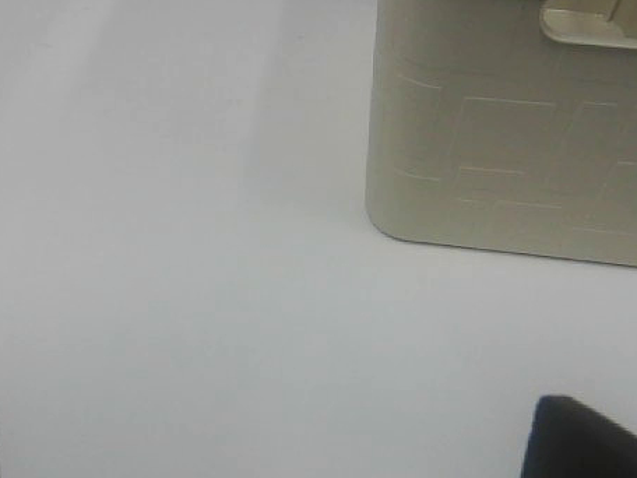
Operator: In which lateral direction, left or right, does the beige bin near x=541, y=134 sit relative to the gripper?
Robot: right
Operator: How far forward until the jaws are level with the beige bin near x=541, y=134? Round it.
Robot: 27cm
